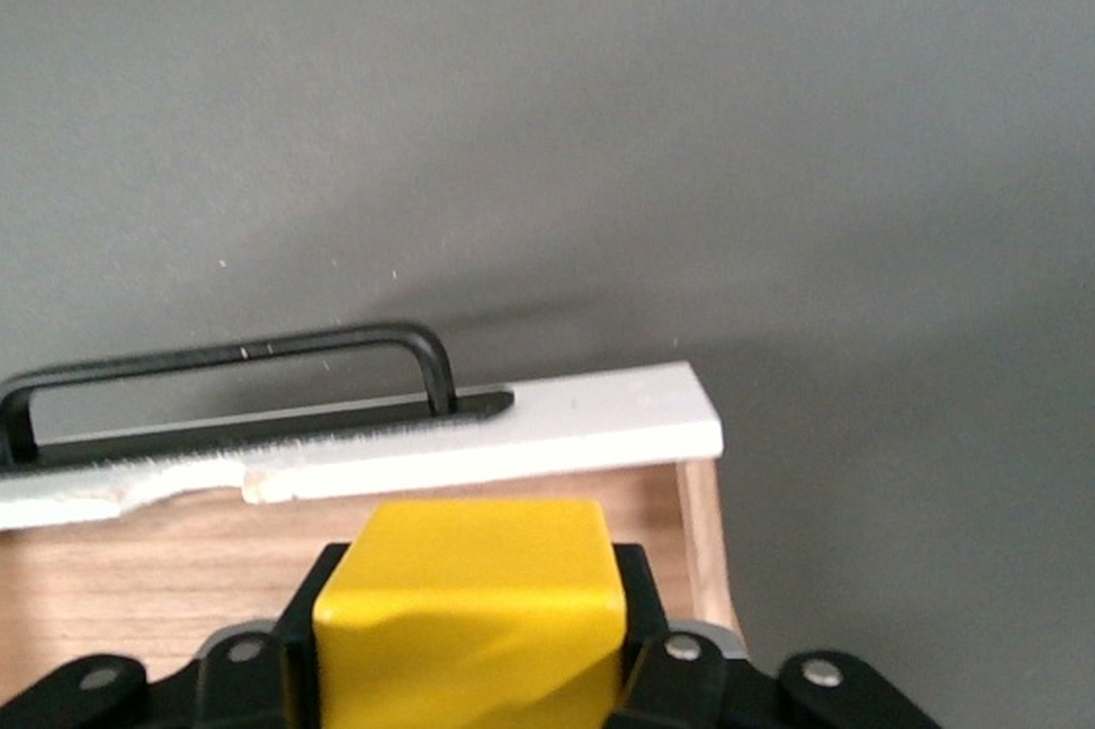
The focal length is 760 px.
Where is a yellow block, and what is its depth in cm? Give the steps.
Position in the image: (470, 616)
Edge pixels: (318, 646), (618, 646)
Apparent size = 618 - 318 = 300 px
True size ≈ 4.6 cm
Depth = focal length · true size / apparent size = 760 · 4.6 / 300 = 11.7 cm
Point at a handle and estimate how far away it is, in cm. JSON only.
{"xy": [12, 431], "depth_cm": 26.5}
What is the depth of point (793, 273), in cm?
37.3
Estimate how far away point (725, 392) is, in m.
0.39
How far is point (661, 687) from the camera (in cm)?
10.5
